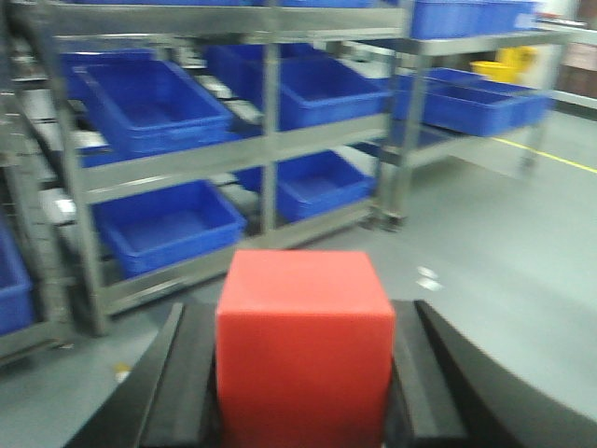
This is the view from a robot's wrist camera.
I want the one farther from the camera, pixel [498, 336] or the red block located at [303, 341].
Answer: pixel [498, 336]
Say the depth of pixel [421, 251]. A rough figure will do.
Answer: 2.0 metres
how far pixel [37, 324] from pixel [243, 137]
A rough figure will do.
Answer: 0.8 metres
